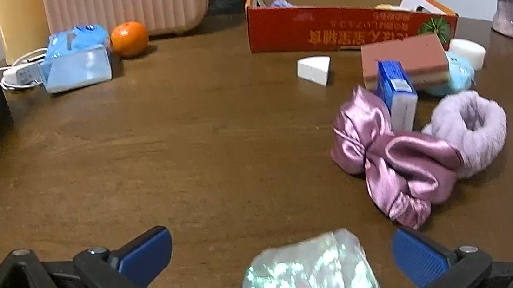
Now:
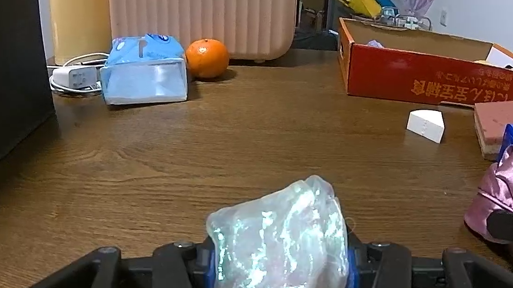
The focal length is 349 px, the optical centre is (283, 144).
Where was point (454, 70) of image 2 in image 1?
[349, 18]
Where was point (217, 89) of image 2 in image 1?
[139, 64]
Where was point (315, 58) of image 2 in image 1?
[230, 22]
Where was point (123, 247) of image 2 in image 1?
[60, 199]
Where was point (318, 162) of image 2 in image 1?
[214, 115]
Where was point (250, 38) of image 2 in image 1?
[167, 15]
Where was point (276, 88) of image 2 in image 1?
[189, 55]
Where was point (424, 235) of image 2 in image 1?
[288, 164]
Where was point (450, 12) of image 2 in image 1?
out of view
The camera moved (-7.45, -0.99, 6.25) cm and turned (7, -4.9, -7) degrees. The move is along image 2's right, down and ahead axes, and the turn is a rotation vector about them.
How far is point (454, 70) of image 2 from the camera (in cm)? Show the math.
In image 1: (349, 18)
Lens distortion: too large to triangulate
Estimated depth ~ 41.2 cm
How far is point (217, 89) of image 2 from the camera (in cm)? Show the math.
In image 1: (139, 64)
Lens distortion: too large to triangulate
Estimated depth ~ 44.3 cm
